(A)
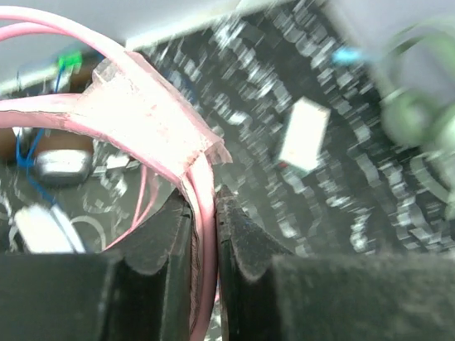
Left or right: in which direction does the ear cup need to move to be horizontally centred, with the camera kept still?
left

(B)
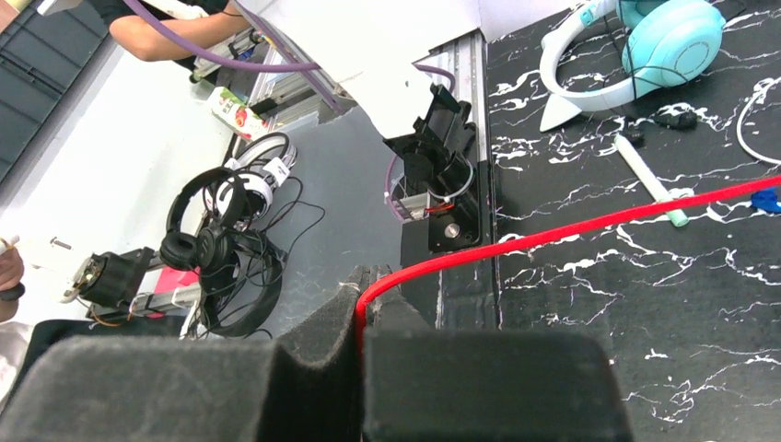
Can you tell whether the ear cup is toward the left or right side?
left

